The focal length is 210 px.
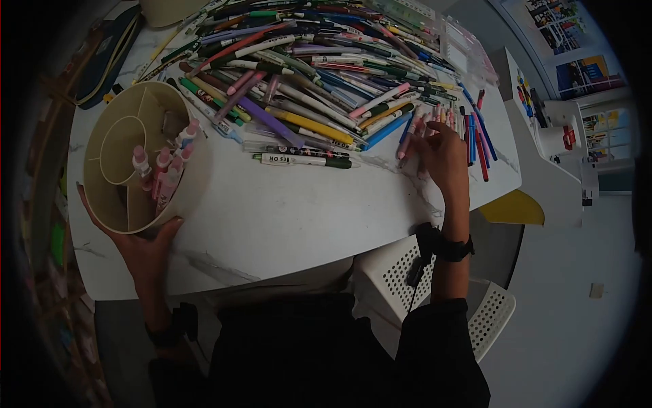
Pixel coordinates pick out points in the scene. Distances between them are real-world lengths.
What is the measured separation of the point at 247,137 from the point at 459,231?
319 mm

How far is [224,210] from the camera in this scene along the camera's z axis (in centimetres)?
23.6

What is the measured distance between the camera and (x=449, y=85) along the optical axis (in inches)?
14.22

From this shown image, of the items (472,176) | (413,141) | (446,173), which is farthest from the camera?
(472,176)

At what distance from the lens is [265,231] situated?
25.5 cm

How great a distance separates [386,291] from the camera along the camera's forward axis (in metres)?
0.641

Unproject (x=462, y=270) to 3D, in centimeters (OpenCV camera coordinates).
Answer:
(20.9, 10.6, 27.0)

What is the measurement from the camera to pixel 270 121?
0.233 metres

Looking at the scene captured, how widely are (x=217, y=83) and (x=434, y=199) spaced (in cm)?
39.4

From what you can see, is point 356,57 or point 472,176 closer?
point 356,57

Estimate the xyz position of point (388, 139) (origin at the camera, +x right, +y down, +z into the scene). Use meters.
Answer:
(0.092, -0.101, 0.312)

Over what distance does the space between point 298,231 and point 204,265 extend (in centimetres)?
13.5

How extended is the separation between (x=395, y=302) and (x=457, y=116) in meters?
0.623

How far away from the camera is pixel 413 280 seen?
2.198 ft

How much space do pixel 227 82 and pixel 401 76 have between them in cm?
29.2

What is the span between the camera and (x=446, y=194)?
10.11 inches

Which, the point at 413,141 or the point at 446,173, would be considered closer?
the point at 446,173

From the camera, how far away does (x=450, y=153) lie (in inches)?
9.74

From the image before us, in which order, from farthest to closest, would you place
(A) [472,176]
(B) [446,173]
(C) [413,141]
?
(A) [472,176], (C) [413,141], (B) [446,173]

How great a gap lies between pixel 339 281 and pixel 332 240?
18.8 centimetres

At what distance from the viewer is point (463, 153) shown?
0.251 meters

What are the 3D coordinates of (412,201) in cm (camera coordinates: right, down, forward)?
(13.5, -0.3, 32.6)
